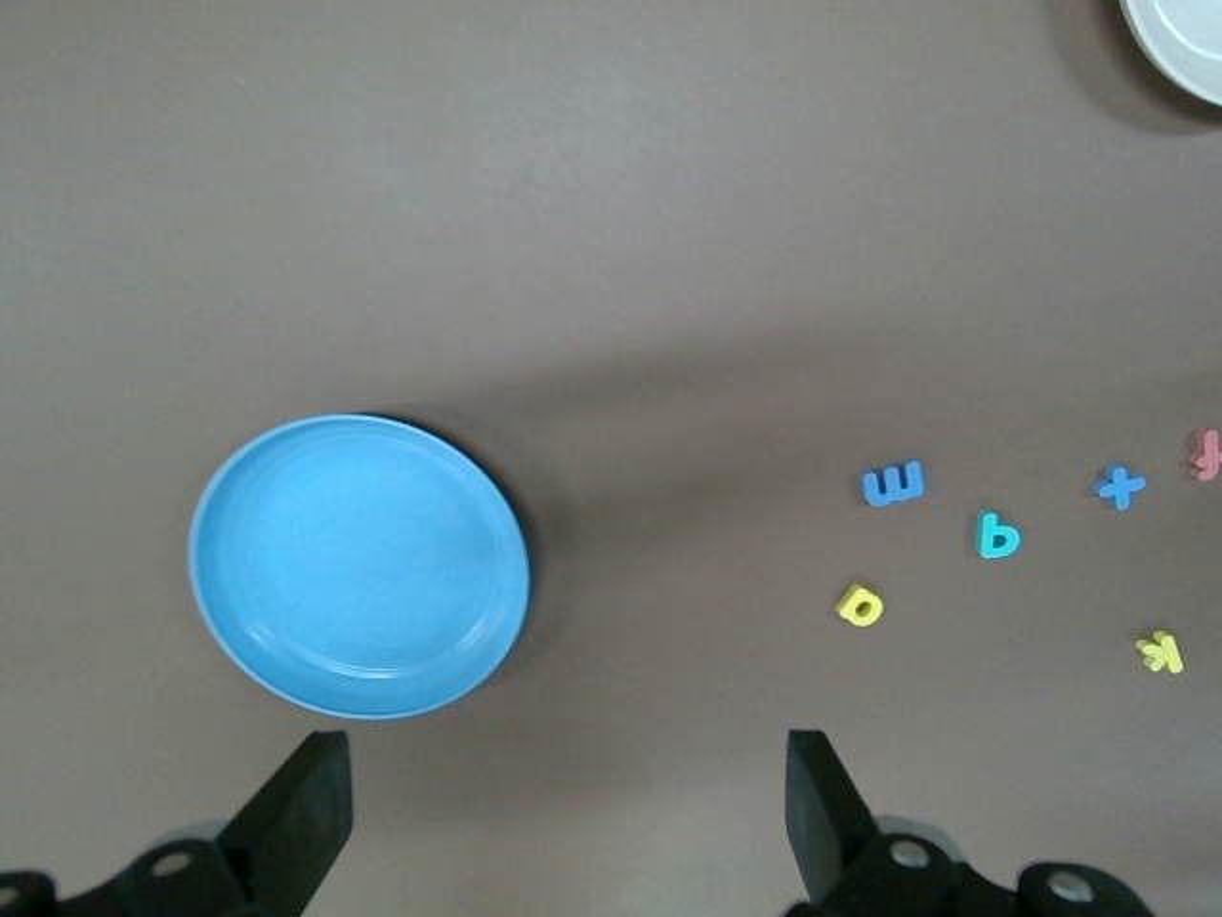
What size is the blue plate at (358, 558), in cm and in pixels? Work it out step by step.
True size: about 19.7 cm
Edges: (189, 566), (527, 566)
Size in pixels = 527 - 189 = 338 px
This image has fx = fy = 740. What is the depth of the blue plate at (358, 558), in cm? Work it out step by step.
Distance = focal length * true size / size in pixels = 740 * 19.7 / 338 = 43.1 cm
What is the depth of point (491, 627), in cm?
46.4
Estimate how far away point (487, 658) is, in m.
0.46
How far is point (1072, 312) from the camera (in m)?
0.44
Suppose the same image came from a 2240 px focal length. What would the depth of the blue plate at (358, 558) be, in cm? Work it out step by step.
Distance = focal length * true size / size in pixels = 2240 * 19.7 / 338 = 130.6 cm
